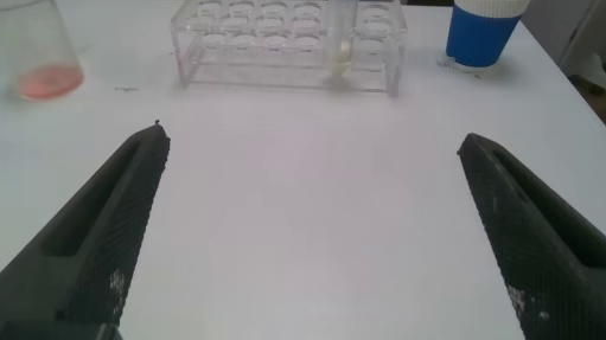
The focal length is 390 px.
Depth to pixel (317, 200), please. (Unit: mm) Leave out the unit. 316
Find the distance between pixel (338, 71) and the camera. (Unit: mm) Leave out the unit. 411
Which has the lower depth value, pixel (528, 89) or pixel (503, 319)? pixel (503, 319)
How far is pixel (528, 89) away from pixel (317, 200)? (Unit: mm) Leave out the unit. 282
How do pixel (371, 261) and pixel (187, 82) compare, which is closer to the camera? pixel (371, 261)
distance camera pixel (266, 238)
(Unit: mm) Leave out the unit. 290
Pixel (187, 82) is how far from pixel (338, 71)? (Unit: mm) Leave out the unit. 170
